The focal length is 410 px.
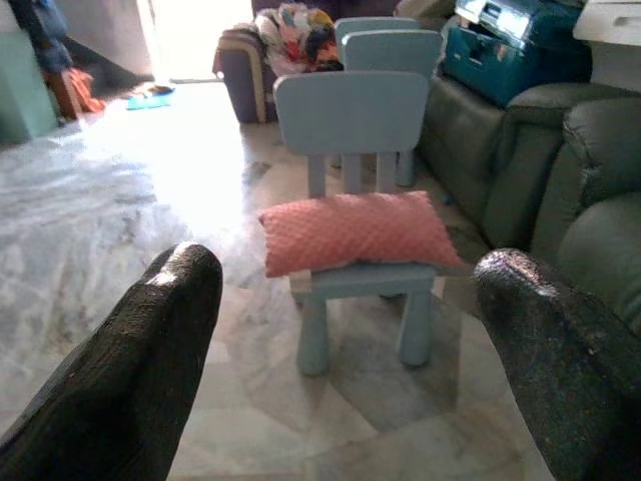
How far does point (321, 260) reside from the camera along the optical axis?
84.3cm

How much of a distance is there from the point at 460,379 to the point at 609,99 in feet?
2.409

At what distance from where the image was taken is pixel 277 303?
1203mm

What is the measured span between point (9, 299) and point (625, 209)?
5.357 feet

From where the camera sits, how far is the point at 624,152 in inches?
32.48

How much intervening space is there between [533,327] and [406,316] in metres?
0.918

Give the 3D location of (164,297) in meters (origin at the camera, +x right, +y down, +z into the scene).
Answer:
(-0.029, 0.011, 0.073)

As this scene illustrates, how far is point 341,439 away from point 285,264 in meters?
0.402

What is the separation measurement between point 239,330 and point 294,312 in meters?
0.163

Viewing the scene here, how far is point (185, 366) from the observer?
78 mm

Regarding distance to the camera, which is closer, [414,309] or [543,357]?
[543,357]

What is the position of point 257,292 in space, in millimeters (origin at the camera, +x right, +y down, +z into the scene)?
(-202, 169, 1244)

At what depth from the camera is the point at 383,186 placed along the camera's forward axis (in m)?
1.036

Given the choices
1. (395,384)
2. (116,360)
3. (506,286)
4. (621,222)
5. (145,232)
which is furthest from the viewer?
(145,232)

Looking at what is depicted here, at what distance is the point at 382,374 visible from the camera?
3.281ft

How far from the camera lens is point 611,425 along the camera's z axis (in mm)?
61

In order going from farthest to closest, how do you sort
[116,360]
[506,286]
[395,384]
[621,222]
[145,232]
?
[145,232]
[395,384]
[621,222]
[506,286]
[116,360]

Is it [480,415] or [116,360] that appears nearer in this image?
[116,360]

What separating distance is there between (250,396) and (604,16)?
125.4 centimetres

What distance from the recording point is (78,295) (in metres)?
1.232

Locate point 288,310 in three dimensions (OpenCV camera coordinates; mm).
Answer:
(-101, 213, 1180)

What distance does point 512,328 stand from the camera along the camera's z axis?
87 mm
